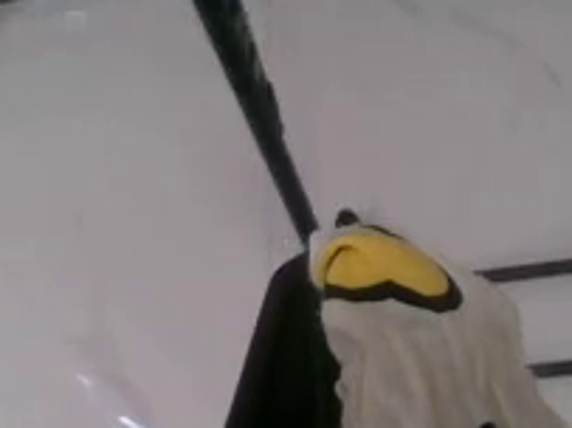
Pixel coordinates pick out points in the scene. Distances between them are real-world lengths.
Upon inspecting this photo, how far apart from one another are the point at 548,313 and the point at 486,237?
142 millimetres

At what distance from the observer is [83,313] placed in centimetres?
135.1

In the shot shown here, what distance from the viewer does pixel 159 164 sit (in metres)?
1.471

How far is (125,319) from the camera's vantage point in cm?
132.9

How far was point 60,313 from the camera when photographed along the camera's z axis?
136.0 cm

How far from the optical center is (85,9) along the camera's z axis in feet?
5.564

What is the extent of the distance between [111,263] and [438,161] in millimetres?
512

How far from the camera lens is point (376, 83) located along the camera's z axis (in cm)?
146.0

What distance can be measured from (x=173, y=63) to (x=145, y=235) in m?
0.338

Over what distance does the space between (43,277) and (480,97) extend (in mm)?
719

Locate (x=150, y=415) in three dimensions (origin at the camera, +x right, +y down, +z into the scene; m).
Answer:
(-0.185, 0.278, 1.238)

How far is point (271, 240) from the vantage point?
133.8 centimetres

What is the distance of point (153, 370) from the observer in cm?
127.5

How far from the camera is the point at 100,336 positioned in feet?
4.344

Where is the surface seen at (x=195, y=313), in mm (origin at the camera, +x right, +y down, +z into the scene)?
(-129, 145, 1308)

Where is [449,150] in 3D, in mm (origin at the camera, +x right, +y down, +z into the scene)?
(240, -91, 1363)

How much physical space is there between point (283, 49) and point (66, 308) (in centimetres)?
55.3

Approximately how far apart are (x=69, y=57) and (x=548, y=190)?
0.863 meters
